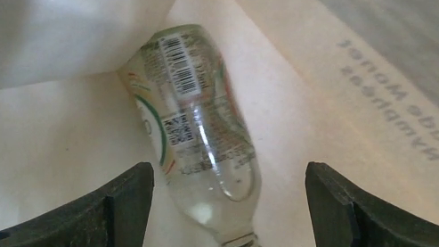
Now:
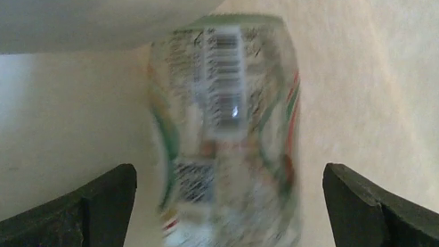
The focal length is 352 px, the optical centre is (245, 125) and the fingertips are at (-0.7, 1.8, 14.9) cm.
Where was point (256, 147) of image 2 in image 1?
[208, 97]
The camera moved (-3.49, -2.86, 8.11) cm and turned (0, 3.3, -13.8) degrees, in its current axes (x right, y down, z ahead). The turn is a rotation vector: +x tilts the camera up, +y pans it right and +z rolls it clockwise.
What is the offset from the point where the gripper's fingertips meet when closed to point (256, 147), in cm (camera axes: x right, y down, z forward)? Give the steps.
Match in image 1: (208, 97)
Lens distortion: small
Corrected for the turn = (208, 97) rotated by (0, -3.3, 13.8) degrees = (195, 86)
Parallax in x = 195 − 256 = -61 px
Pixels from centre = 195 − 245 = -50 px
Depth = (focal length × move right − pixels from centre × move ahead) ÷ parallax = (352 × (-3.49) − (-50) × 8.11) ÷ (-61) = (-1228.48 − (-405.5)) ÷ (-61) = -822.98 ÷ (-61) = 13.5 cm
Right of the camera = (x − centre x) × depth ÷ focal length = (256 − 245) × 13.5 ÷ 352 = 0.4 cm
Down from the camera = (y − centre y) × depth ÷ focal length = (147 − 125) × 13.5 ÷ 352 = 0.8 cm
From the fingertips = (right, down, depth) − fingertips = (0.4, 0.8, 13.5) − (-0.7, 1.8, 14.9) = (1.1, -1.0, -1.4) cm
Between the fingers? maybe
